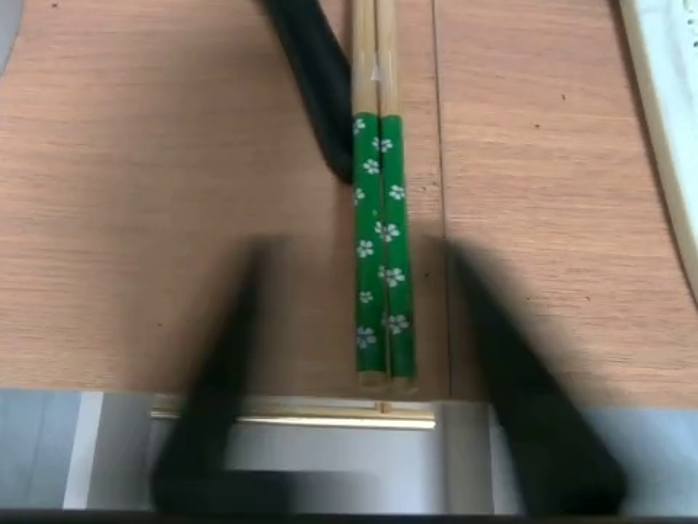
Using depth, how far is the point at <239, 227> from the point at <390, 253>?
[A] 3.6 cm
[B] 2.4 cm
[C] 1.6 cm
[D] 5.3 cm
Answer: D
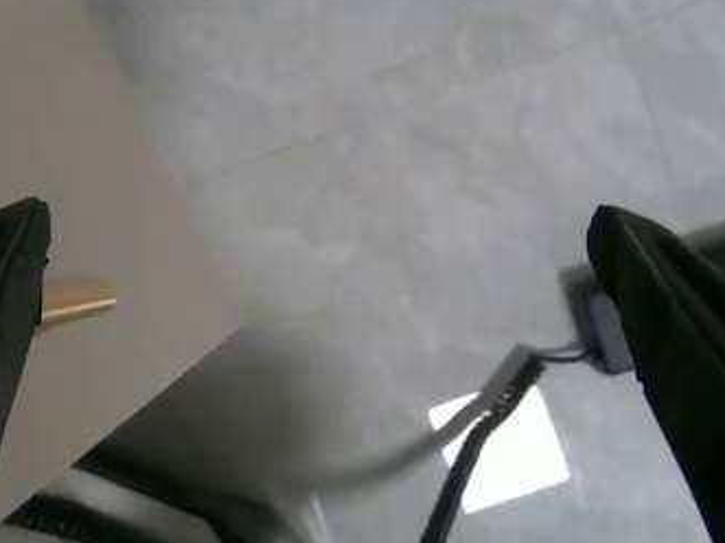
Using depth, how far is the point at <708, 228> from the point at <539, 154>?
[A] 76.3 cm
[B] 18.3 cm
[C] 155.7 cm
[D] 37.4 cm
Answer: B
